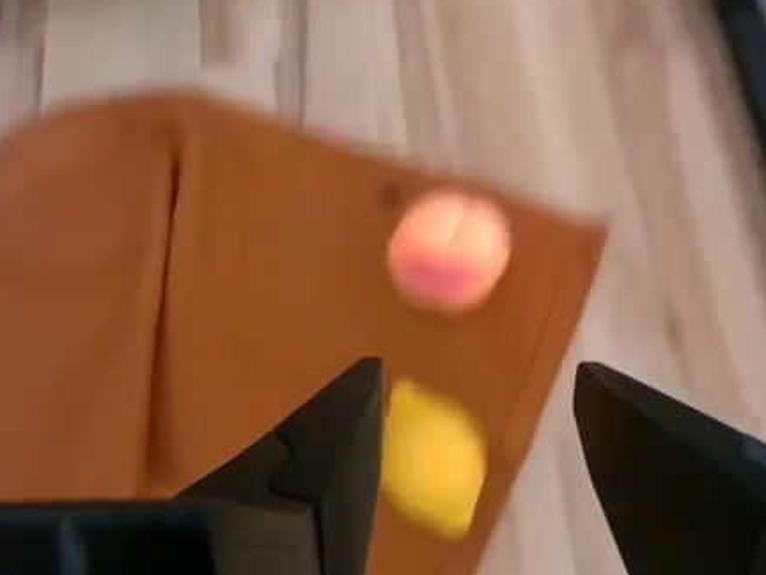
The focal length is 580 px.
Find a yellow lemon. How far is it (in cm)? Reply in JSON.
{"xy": [433, 460], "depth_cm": 22.9}
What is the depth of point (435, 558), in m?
0.25
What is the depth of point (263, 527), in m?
0.04
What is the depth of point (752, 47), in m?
0.31
